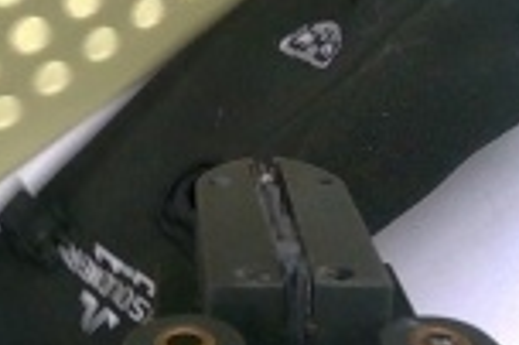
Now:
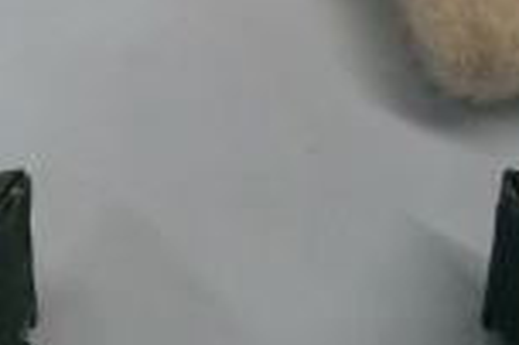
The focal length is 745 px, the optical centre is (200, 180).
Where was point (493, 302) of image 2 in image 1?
on the gripper
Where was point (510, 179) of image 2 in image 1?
on the gripper
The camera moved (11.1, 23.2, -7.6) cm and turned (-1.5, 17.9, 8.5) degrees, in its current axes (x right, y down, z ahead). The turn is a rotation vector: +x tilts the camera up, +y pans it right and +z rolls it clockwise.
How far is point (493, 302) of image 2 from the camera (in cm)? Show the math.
Same point in image 1: it moves with the camera, so can't triangulate
Estimated depth ≈ 10.3 cm
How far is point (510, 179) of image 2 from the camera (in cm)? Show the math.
Same point in image 1: it moves with the camera, so can't triangulate
Estimated depth ≈ 9.3 cm
